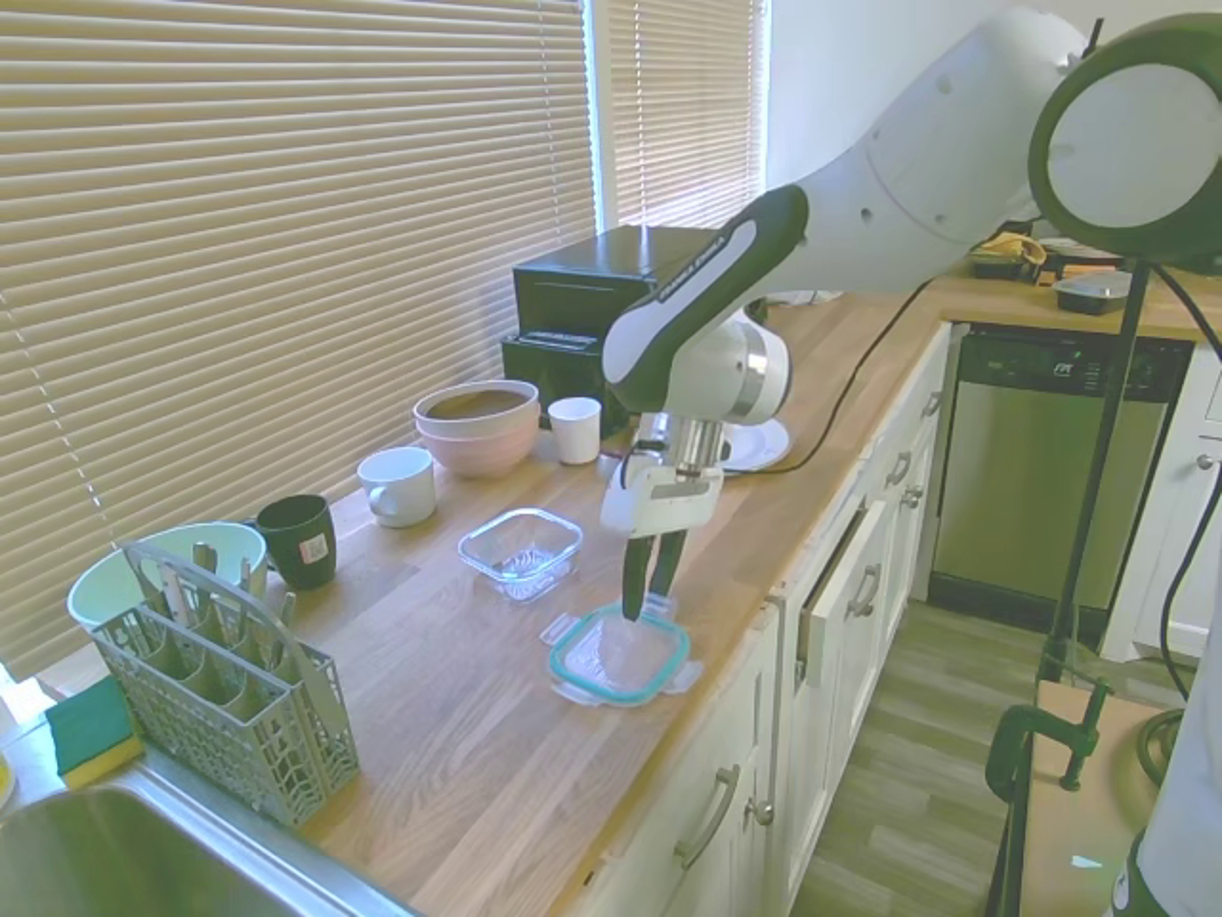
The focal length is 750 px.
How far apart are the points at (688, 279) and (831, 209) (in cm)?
12.8
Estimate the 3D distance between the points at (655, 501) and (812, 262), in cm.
31.4
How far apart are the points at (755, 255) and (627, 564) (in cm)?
37.3
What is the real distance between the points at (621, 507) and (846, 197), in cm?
35.3
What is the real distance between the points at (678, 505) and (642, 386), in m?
0.20
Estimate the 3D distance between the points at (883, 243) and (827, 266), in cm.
4.0
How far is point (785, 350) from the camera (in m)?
0.70
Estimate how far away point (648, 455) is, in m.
0.76
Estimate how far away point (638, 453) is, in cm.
74.7
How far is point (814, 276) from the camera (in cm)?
53.8
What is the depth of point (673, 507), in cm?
80.3
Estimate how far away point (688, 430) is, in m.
0.77
